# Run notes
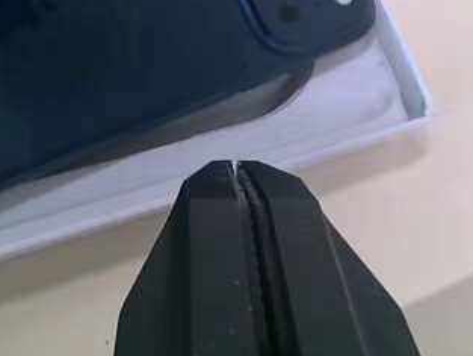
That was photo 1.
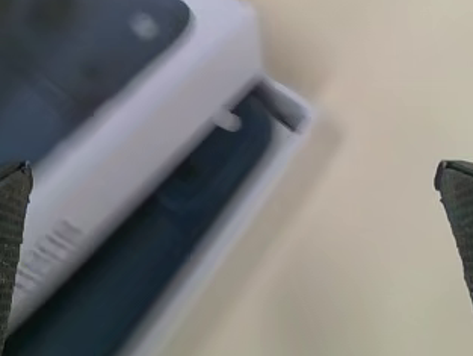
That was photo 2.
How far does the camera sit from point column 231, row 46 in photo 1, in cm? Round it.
16 centimeters
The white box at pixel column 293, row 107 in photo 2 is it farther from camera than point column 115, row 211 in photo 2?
yes
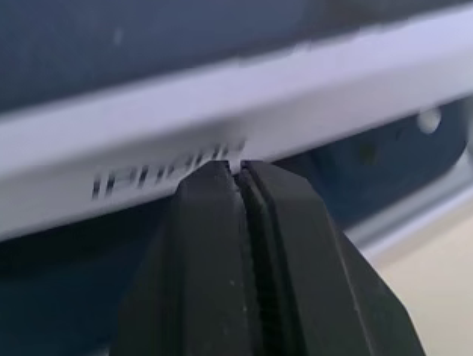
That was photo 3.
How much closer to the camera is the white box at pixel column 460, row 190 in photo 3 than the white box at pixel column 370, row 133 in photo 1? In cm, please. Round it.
3 centimeters
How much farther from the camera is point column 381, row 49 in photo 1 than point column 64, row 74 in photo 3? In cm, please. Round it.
12 centimeters
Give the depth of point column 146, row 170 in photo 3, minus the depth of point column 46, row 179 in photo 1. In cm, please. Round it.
-5 centimeters
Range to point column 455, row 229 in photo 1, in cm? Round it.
21 centimeters
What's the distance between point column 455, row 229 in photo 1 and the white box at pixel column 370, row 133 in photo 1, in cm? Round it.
4 centimeters
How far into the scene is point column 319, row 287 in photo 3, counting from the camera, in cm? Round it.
7 centimeters
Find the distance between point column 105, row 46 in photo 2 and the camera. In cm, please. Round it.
15 centimeters
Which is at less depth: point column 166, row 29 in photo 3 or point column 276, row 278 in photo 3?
point column 276, row 278 in photo 3
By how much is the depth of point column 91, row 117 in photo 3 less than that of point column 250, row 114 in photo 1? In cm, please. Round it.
10 centimeters
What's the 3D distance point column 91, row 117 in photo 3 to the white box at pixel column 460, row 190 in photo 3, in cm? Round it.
11 centimeters
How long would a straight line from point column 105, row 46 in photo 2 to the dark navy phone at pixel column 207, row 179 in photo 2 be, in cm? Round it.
5 centimeters
